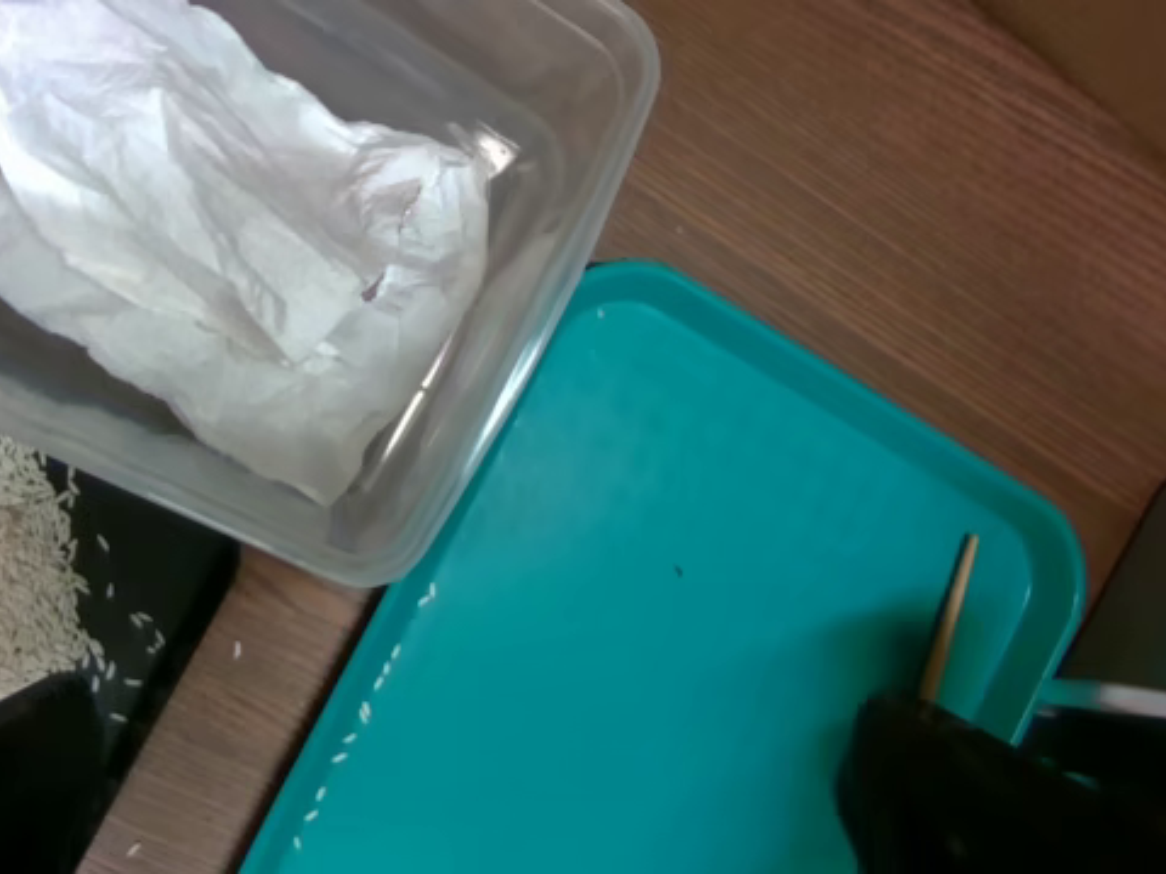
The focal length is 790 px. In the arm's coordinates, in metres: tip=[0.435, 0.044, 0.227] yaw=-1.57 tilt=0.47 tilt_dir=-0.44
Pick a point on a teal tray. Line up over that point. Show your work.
Teal tray: pixel (669, 596)
Going straight down, the gripper lands at: (376, 539)
Error right in the picture ≈ 0.137 m
Error up in the picture ≈ -0.043 m
Picture right, in the arm's axes = (cos(yaw), sin(yaw)) = (cos(-1.57), sin(-1.57)) = (0.001, -1.000)
Picture up, in the arm's axes = (-sin(yaw), cos(yaw)) = (1.000, 0.001)
Move = error right × picture right + error up × picture up = 0.137 × (0.001, -1.000) + (-0.043) × (1.000, 0.001) = (-0.043, -0.137) m
Target = tip + move = (0.435, 0.044) + (-0.043, -0.137) = (0.392, -0.093) m
Distance to move = √((-0.043)² + (-0.137)²) = 0.144 m
Lined up before the move (within 0.02 m)? 0.144 ≥ 0.02, so no
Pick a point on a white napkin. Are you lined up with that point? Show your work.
White napkin: pixel (227, 234)
Going straight down, the gripper lands at: (376, 539)
Error right in the picture ≈ -0.045 m
Error up in the picture ≈ 0.093 m
Picture right, in the arm's axes = (cos(yaw), sin(yaw)) = (cos(-1.57), sin(-1.57)) = (0.001, -1.000)
Picture up, in the arm's axes = (-sin(yaw), cos(yaw)) = (1.000, 0.001)
Move = error right × picture right + error up × picture up = -0.045 × (0.001, -1.000) + 0.093 × (1.000, 0.001) = (0.093, 0.045) m
Target = tip + move = (0.435, 0.044) + (0.093, 0.045) = (0.528, 0.089) m
Distance to move = √(0.093² + 0.045²) = 0.103 m
Lined up (within 0.02 m)? 0.103 ≥ 0.02, so no
